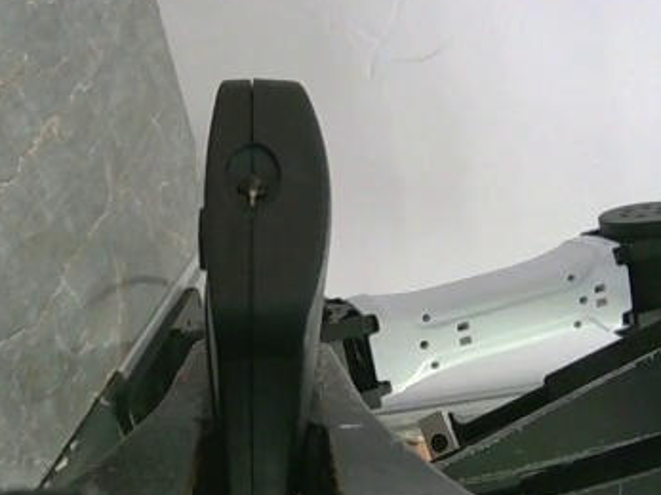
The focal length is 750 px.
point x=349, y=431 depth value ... 9.6 centimetres
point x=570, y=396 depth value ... 19.4 centimetres
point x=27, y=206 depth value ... 39.2 centimetres
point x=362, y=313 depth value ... 50.4 centimetres
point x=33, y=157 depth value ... 41.0 centimetres
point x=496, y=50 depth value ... 75.9 centimetres
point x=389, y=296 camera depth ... 53.0 centimetres
